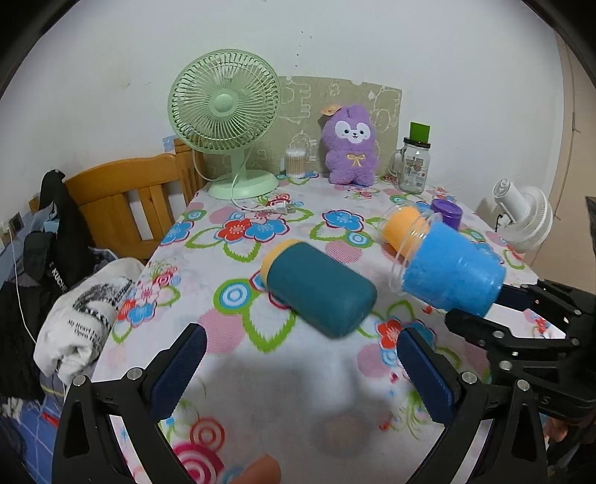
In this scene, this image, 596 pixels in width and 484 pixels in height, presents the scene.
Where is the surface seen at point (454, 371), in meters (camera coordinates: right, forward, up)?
(0.060, 0.066, -0.044)

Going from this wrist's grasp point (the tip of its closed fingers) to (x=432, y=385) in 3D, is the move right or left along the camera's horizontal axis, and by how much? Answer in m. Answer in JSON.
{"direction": "right", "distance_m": 0.052}

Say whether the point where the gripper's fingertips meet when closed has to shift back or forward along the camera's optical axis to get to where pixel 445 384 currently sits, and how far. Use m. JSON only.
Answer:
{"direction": "back", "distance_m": 0.070}

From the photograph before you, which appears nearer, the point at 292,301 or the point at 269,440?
the point at 269,440

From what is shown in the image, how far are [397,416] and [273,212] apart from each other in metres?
0.376

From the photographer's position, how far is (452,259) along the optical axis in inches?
5.17

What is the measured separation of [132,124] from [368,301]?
0.753 meters

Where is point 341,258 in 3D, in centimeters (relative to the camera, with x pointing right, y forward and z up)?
(5.6, 31.0, 0.1)

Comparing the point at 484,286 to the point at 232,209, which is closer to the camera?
the point at 484,286

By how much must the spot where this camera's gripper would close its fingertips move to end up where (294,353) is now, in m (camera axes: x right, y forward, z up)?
(-0.005, 0.070, -0.052)

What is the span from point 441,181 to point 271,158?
57.9 centimetres

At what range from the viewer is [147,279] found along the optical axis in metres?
0.269

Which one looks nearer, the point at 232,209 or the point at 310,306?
the point at 310,306

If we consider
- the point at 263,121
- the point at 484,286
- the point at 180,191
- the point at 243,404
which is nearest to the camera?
the point at 484,286

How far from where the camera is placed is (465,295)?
0.412 feet

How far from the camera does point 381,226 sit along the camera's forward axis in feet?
1.256

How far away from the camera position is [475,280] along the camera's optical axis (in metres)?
0.121

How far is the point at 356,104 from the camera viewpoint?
1.666 ft

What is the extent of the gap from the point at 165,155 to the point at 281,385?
2.053 feet

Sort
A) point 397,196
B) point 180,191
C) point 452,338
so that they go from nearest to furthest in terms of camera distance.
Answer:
point 452,338 → point 397,196 → point 180,191

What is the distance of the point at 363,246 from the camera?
1.096 ft

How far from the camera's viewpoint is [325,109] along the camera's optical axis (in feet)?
1.686

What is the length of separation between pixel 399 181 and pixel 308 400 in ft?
1.812

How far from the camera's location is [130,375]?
2.35 inches

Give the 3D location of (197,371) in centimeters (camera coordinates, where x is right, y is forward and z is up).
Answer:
(-9.4, 17.8, -10.3)

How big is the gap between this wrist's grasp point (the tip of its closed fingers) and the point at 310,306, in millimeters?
76

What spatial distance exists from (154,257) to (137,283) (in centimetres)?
6.1
